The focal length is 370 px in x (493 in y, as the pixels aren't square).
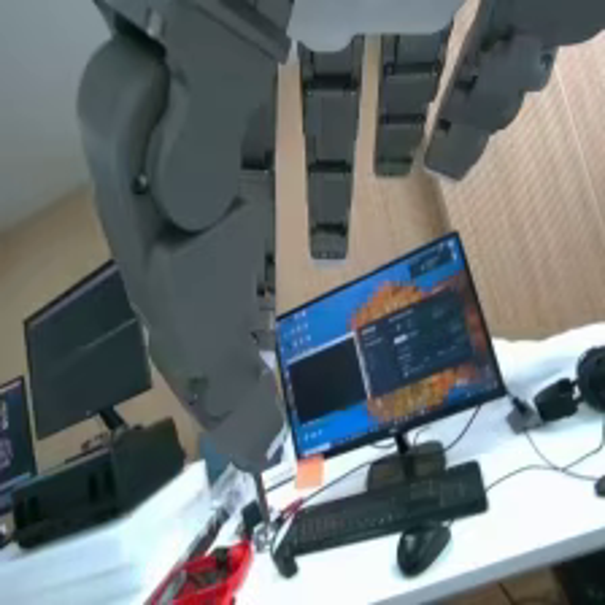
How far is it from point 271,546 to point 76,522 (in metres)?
0.549

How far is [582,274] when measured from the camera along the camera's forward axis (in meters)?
2.246

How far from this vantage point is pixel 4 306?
312.1 centimetres

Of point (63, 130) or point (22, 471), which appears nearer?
point (22, 471)

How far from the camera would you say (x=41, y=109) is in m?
2.623

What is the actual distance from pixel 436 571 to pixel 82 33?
9.670 feet

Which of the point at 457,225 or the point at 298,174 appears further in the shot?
the point at 298,174

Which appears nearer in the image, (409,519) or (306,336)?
(409,519)

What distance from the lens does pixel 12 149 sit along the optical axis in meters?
2.770

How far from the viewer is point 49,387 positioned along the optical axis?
4.062ft

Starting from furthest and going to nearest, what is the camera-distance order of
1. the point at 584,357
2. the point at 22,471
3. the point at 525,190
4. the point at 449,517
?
the point at 525,190 > the point at 22,471 > the point at 584,357 > the point at 449,517

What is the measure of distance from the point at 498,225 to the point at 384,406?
70.81 inches

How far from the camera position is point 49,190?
3099 mm

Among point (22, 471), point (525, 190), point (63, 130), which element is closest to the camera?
point (22, 471)

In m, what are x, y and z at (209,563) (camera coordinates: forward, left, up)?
(0.846, 0.224, -0.455)

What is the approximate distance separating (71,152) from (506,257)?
3.240m

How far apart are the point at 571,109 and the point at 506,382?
2.063 m

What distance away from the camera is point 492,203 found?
2333mm

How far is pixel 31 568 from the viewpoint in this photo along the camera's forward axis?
98.5 cm

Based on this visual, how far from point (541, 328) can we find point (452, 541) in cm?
204.5

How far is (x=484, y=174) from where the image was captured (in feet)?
7.709

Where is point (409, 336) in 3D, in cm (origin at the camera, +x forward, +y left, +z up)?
(94.4, -26.1, -6.8)

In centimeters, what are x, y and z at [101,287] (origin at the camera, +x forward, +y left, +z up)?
(116.0, 64.7, 3.2)
